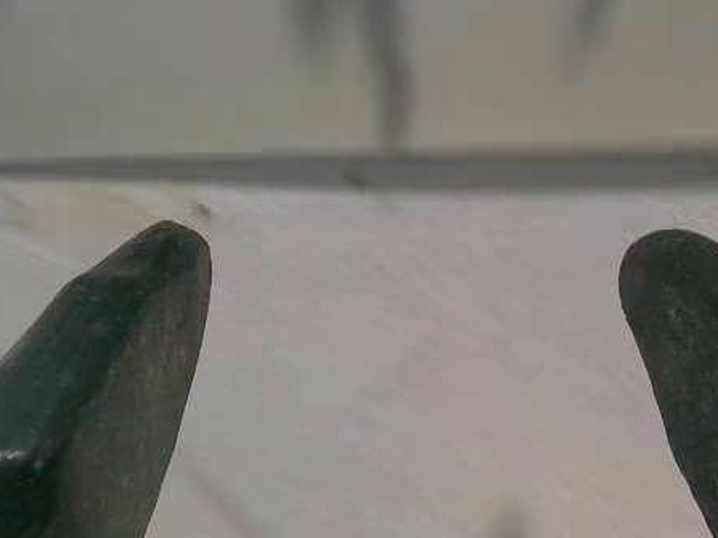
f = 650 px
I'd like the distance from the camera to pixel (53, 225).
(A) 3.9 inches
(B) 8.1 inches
(B) 8.1 inches
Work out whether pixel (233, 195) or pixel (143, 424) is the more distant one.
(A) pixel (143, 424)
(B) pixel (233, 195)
(B) pixel (233, 195)
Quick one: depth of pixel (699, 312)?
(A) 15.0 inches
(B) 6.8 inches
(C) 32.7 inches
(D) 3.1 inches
(D) 3.1 inches
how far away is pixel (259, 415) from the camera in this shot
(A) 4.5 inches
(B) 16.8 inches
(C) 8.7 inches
(C) 8.7 inches
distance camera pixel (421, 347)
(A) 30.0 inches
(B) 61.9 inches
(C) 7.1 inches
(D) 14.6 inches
(C) 7.1 inches
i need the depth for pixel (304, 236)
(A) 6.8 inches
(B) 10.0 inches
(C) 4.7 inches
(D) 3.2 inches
(A) 6.8 inches
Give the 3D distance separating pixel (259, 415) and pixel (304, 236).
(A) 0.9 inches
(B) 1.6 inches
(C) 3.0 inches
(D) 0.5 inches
(C) 3.0 inches
